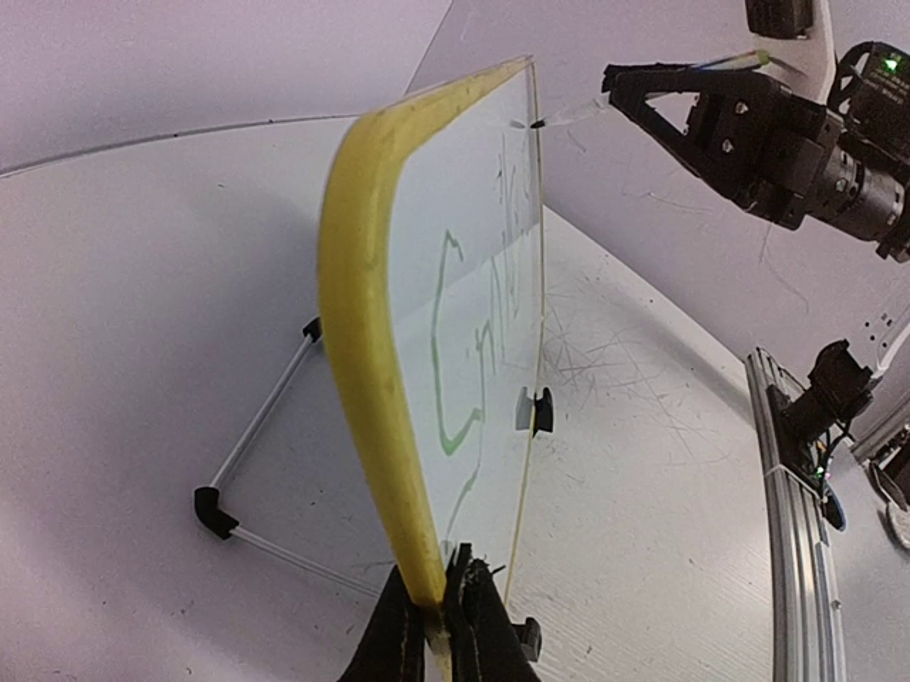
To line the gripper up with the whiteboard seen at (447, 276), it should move 0.0 cm to the right and 6.0 cm up.
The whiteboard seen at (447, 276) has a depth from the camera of 8.5 cm.
